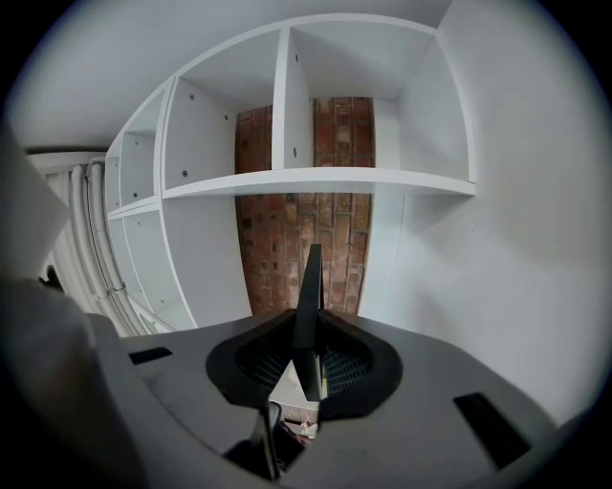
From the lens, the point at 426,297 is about 9 in away.
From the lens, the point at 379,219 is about 14 in away.
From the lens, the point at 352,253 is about 19 in away.
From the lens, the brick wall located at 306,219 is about 19 in away.
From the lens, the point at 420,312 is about 9 in away.
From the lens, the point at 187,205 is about 11 in away.
